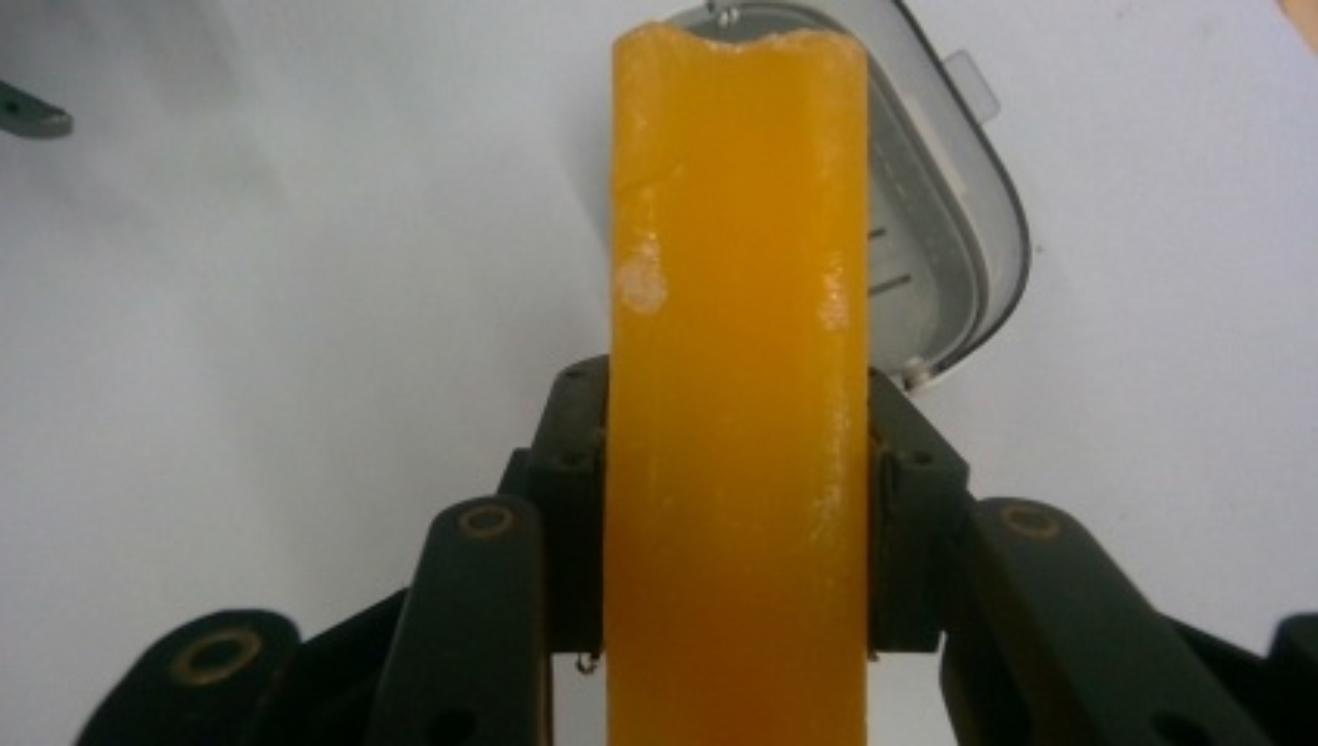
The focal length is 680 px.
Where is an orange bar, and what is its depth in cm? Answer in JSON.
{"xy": [735, 514], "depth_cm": 7.6}
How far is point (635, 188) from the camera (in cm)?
7.9
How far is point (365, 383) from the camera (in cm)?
22.2
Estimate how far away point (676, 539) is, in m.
0.076
